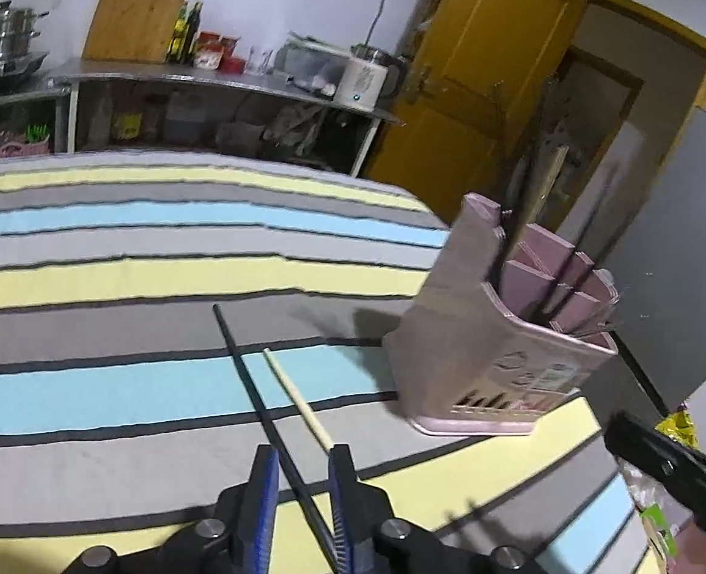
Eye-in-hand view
### Kindly provide the distance between the spot at pixel (313, 502) and the spot at pixel (516, 219).
A. 0.19 m
B. 0.10 m
C. 0.71 m
D. 0.37 m
A

### Tell me whether the spot at pixel (313, 502) is closer to the camera than the spot at pixel (277, 173).
A. No
B. Yes
B

### What's farther from the viewpoint: the spot at pixel (0, 403) or the spot at pixel (65, 163)?
A. the spot at pixel (0, 403)
B. the spot at pixel (65, 163)
B

### Camera distance of the spot at pixel (401, 139)?
A. 1.49 m
B. 0.84 m
C. 2.66 m
A

